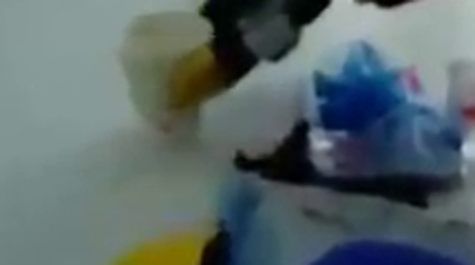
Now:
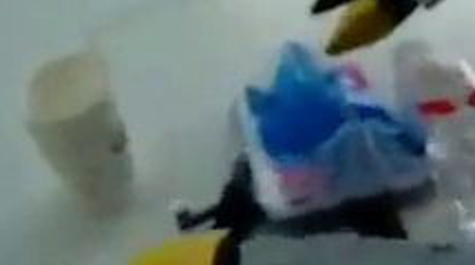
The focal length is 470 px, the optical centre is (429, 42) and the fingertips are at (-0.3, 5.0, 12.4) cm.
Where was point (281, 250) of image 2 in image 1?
[320, 199]
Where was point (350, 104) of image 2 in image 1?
[405, 100]
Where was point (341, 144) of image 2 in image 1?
[390, 130]
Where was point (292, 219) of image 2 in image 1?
[334, 179]
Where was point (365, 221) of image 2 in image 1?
[396, 193]
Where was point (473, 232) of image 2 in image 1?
out of view
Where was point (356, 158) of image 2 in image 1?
[400, 143]
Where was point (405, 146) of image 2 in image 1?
[444, 141]
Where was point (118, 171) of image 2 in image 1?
[193, 115]
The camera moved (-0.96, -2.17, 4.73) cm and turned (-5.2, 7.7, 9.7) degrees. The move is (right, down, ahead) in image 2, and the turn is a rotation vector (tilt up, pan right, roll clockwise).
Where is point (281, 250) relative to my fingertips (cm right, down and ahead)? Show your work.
In image 1: (320, 199)
Lens distortion: too large to triangulate
Depth ≈ 19.8 cm
Right of the camera ≈ -7.0 cm
Down from the camera ≈ 9.8 cm
Offset = (right, down, depth) - fingertips = (-7.0, 9.8, 19.8) - (-0.3, 5.0, 12.4) = (-6.7, 4.8, 7.4) cm
If I closed now, would that point be between the fingertips? no
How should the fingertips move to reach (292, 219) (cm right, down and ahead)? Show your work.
In image 1: (334, 179)
Lens distortion: too large to triangulate
Depth ≈ 23.9 cm
Right of the camera ≈ -7.6 cm
Down from the camera ≈ 9.8 cm
Offset = (right, down, depth) - fingertips = (-7.6, 9.8, 23.9) - (-0.3, 5.0, 12.4) = (-7.3, 4.8, 11.5) cm
If I closed now, would that point be between the fingertips? no
